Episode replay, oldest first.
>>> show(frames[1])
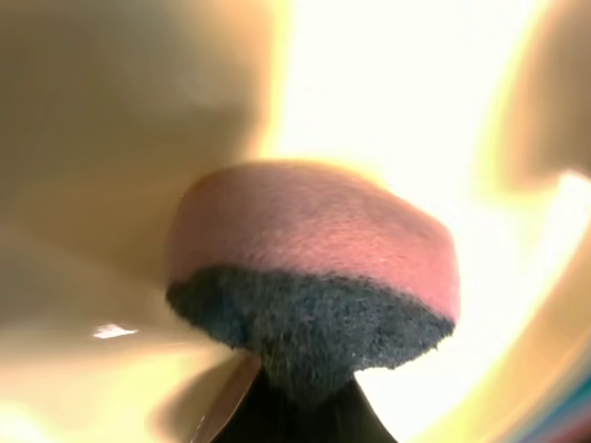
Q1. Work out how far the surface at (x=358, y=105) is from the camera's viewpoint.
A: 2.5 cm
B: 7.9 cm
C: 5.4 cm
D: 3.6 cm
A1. B

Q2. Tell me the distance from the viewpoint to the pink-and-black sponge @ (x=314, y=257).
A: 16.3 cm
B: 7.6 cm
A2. B

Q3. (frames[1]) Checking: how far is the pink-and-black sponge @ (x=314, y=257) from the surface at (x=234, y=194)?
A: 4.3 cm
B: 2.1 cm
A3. B

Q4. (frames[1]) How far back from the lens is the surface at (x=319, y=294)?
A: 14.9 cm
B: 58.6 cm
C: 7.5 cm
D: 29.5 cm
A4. C

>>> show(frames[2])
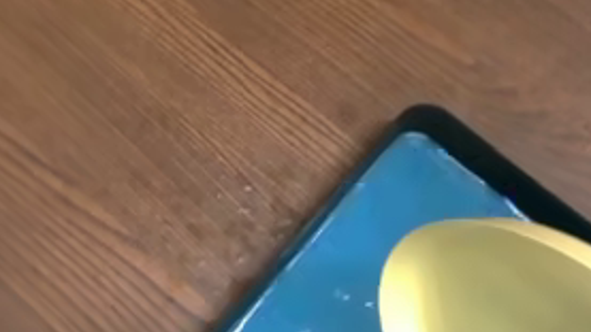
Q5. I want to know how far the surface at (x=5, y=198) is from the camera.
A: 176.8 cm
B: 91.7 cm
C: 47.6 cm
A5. C

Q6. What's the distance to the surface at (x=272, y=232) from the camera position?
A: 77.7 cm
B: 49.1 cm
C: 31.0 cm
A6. B

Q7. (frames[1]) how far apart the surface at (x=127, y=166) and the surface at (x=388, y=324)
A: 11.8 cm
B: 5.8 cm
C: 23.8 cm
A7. B

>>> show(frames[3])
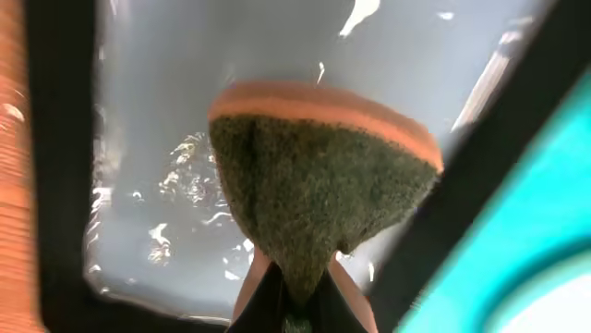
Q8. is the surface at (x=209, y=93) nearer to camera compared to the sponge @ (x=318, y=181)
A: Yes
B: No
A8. B

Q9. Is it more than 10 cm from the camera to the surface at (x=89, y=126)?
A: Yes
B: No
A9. A

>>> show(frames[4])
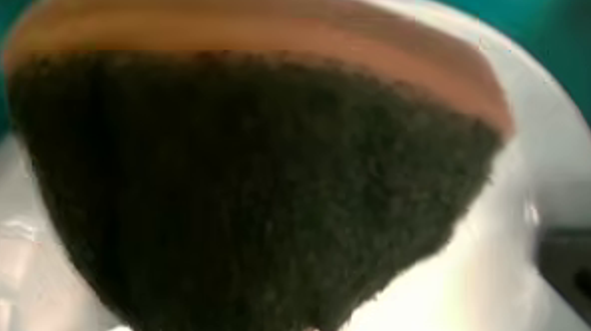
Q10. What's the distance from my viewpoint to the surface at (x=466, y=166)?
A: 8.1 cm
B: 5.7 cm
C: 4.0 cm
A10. A

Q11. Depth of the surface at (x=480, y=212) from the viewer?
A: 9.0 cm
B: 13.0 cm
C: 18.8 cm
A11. C

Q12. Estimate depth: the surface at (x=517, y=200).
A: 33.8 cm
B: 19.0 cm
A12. B

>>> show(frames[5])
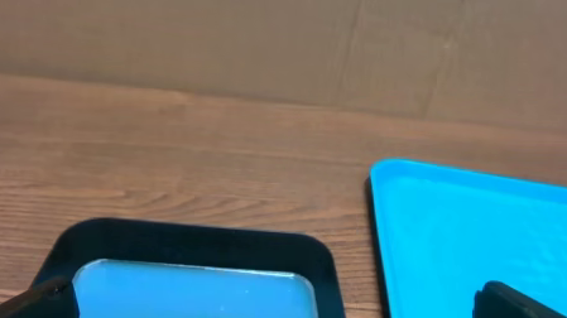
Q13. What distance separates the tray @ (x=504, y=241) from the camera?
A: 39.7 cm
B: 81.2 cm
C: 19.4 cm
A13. A

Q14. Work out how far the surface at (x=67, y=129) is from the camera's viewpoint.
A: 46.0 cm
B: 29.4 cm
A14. A

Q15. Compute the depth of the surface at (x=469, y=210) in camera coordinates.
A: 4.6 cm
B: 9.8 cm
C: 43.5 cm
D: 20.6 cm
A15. C

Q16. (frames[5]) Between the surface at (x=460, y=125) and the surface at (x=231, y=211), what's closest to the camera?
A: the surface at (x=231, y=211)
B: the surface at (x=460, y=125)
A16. A

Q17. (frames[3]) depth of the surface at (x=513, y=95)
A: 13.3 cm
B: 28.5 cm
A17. A

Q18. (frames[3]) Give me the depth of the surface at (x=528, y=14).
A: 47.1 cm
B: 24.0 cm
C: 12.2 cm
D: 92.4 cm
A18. C

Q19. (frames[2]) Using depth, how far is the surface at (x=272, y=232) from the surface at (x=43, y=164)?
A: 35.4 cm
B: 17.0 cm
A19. B

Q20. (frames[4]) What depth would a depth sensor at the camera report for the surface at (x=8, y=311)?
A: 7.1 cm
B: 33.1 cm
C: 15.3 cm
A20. C

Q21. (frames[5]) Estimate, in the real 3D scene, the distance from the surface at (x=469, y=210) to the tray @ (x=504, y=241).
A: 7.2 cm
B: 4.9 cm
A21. B

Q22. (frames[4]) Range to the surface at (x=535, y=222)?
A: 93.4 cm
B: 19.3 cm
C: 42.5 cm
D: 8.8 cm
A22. B

